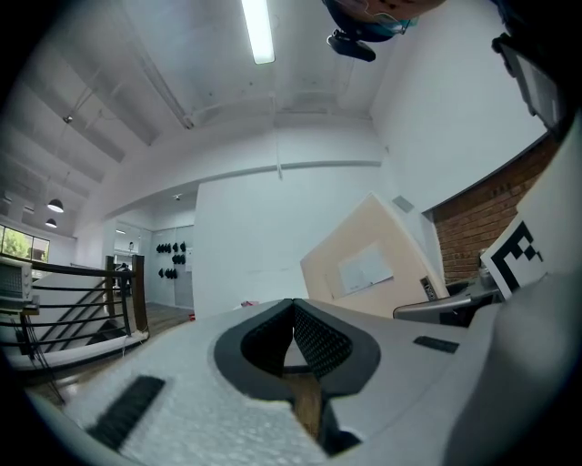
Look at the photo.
Do you have the white walls in sight?
yep
How far does the point at [333, 157] lie from the point of view of this shot, in meters?
1.46
